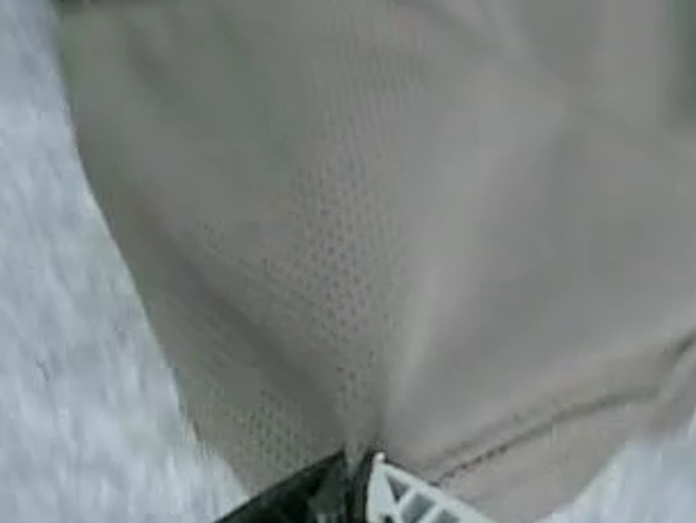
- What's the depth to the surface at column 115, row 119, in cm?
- 21.8 cm
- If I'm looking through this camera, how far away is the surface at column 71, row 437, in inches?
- 9.6 in
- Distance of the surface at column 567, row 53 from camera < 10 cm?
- nope
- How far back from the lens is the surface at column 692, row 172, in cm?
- 21.3 cm
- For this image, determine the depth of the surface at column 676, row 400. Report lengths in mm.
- 230 mm
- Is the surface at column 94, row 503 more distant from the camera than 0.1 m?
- yep
